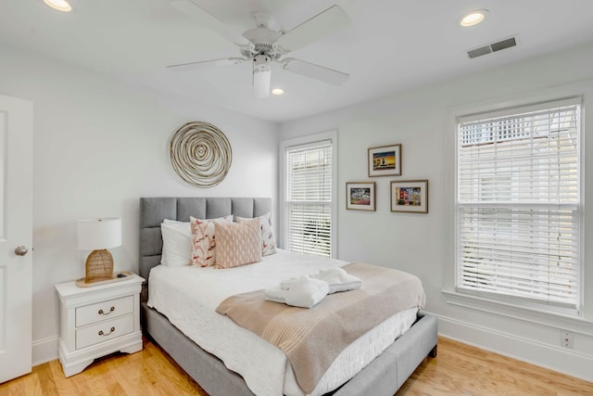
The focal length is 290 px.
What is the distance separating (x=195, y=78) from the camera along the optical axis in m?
2.78

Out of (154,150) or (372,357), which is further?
(154,150)

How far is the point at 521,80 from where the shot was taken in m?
2.45

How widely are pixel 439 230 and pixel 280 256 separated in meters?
1.67

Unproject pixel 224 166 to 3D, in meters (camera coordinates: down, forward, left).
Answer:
(-0.40, 3.71, 0.92)

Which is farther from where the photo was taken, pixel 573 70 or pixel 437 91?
pixel 437 91

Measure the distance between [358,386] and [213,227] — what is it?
1.89 m

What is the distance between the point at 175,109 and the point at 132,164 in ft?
2.59

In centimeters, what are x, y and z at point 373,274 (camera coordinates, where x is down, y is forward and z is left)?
(63, 240, -64)

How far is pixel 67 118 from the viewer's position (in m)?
2.52

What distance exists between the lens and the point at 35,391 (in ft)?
6.69

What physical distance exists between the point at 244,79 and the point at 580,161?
2.88 meters

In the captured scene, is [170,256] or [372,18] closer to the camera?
[372,18]

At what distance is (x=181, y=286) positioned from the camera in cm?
232

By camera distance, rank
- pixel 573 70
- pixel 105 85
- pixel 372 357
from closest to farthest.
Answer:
pixel 372 357 < pixel 573 70 < pixel 105 85

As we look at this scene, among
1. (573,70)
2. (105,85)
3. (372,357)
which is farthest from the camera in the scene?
(105,85)

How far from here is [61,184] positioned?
2.49m

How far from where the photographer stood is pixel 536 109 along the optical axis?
241 cm

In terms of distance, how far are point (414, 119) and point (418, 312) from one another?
192 cm

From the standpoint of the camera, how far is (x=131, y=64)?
2.50 m

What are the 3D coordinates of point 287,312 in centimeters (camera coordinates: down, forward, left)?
(64, 162, 5)

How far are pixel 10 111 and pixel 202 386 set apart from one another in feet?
7.85

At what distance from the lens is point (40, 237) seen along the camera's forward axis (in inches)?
94.0
